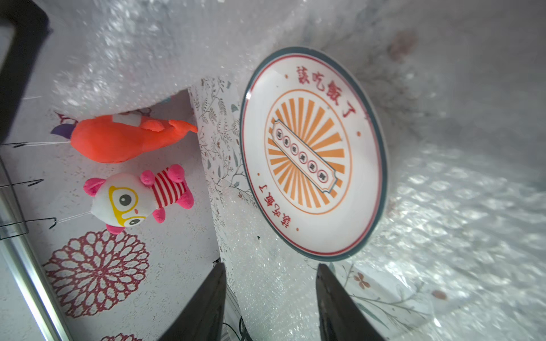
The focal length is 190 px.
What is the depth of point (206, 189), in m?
0.617
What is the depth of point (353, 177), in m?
0.147
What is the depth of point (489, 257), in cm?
10.0
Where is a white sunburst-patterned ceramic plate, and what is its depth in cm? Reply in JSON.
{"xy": [313, 147], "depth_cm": 17.3}
